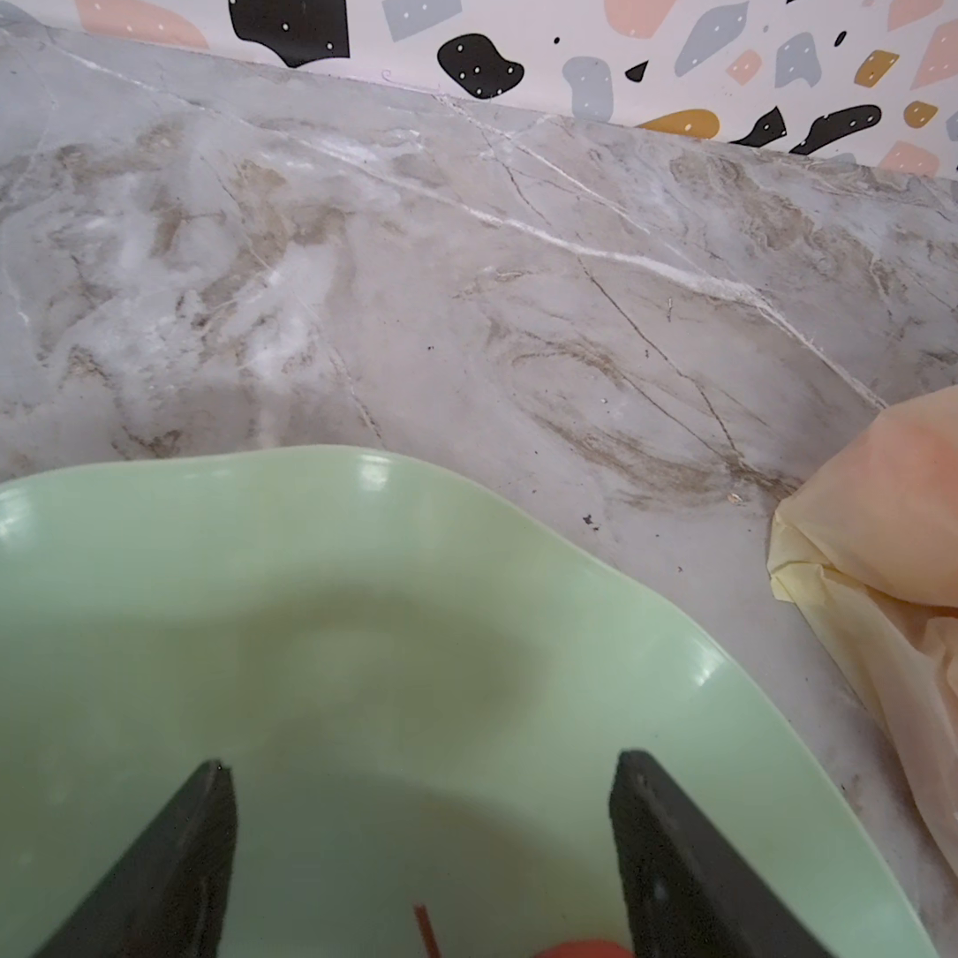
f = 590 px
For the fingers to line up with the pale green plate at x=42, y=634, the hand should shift 6.8 cm to the left.
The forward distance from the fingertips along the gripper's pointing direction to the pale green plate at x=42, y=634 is 1.9 cm.
